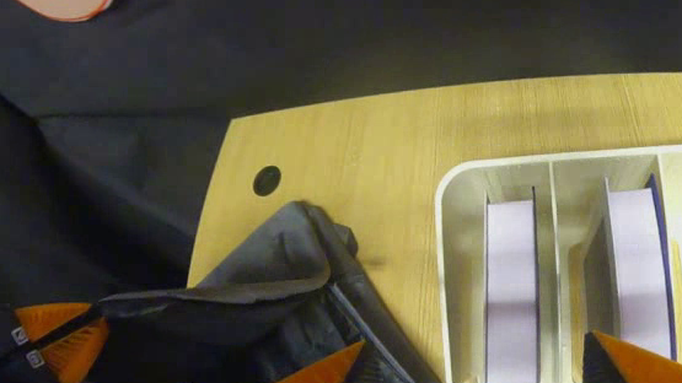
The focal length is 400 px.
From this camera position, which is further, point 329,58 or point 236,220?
point 236,220

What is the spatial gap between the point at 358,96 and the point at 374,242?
27.7 cm

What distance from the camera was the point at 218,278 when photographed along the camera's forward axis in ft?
1.90

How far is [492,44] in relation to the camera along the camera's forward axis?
1.463 ft

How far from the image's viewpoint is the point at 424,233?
50.8cm

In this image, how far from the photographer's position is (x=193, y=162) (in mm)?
963

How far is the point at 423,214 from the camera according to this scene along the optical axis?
0.52 metres

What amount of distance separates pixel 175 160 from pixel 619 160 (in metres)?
0.97

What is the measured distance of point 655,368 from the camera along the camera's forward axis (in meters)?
0.08

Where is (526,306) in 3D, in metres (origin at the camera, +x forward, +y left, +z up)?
(0.186, -0.096, -0.072)

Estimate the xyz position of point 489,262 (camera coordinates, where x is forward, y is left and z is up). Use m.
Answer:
(0.206, -0.081, -0.046)

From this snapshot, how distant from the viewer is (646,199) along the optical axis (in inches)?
6.85

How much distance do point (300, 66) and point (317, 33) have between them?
93 millimetres

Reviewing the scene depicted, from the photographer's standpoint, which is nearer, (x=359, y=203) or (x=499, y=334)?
(x=499, y=334)

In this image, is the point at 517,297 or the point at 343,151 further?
the point at 343,151

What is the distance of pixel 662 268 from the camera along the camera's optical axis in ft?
0.51

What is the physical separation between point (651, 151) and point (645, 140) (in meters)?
0.23

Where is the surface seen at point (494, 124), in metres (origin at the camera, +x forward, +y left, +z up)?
(0.510, -0.210, 0.107)

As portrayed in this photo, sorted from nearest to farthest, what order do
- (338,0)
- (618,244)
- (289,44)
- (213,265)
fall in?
(618,244) < (338,0) < (289,44) < (213,265)

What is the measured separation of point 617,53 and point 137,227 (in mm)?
1229

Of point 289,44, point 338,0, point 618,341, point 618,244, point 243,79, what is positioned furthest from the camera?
point 243,79

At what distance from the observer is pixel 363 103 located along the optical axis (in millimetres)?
656

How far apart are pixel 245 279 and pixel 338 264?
0.496ft
